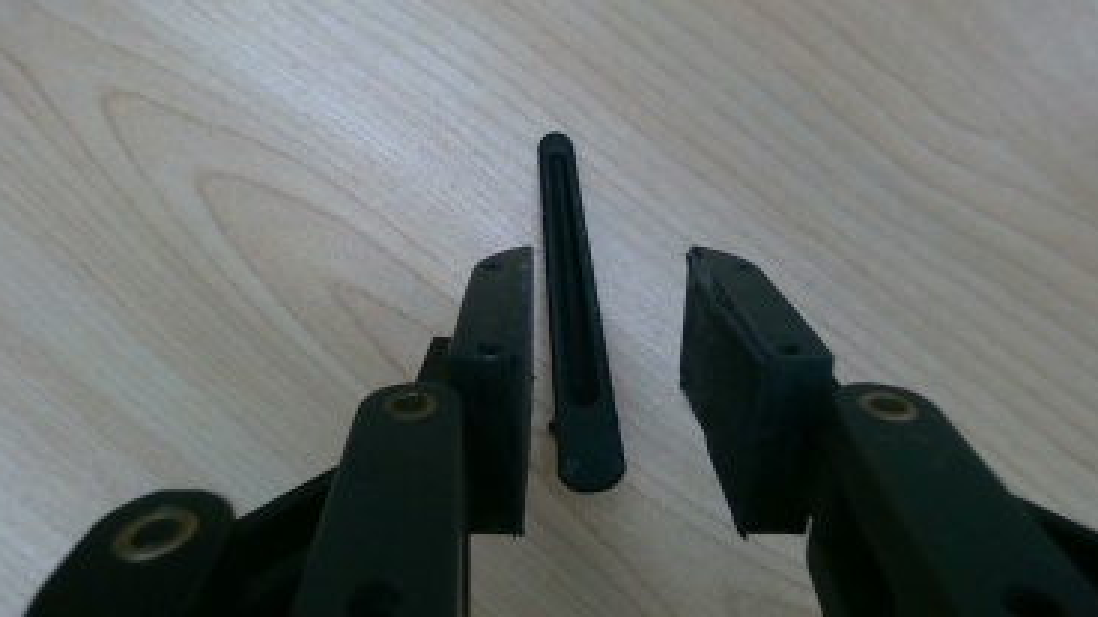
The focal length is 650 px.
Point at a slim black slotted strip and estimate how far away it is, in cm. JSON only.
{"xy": [577, 317], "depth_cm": 13.9}
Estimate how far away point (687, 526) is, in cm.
14.1
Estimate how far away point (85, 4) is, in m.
0.146
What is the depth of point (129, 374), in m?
0.134
